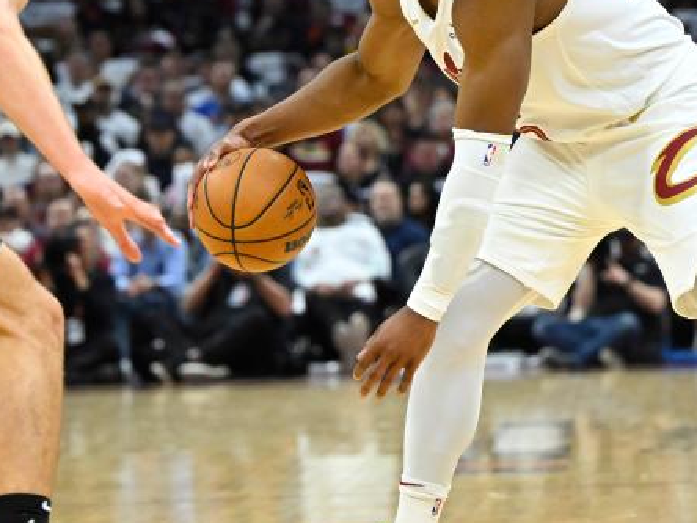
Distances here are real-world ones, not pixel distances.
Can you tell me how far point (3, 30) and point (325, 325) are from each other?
9.46 m

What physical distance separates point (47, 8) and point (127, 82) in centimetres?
224

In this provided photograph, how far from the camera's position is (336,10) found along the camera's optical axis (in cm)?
1763

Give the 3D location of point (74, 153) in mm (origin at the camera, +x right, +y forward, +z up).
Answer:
(-504, 3394, 199)

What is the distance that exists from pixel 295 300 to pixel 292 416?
352 cm

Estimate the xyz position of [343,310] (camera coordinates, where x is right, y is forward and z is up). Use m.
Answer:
(-0.04, 12.79, -0.33)

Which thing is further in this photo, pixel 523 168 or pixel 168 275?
pixel 168 275

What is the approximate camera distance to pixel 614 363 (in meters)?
12.7

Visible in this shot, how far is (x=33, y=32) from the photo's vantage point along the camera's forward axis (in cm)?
1769

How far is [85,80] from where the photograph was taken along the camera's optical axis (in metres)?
16.0

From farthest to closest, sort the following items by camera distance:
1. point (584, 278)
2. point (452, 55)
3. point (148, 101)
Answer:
point (148, 101) > point (584, 278) > point (452, 55)

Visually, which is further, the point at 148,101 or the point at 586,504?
the point at 148,101

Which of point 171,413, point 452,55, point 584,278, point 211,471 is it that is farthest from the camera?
point 584,278

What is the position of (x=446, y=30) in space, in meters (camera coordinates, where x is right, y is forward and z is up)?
(0.23, 4.32, 0.54)

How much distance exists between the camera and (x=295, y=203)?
4.41 meters

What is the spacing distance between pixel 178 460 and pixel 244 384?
457 centimetres

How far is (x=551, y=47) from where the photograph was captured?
14.4 ft

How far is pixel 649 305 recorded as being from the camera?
1276 centimetres

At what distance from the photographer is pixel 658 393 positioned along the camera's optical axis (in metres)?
10.1

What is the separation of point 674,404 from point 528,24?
5.55m

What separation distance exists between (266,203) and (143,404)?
6.63 meters

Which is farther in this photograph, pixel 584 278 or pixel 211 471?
pixel 584 278

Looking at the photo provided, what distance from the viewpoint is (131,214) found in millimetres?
3382
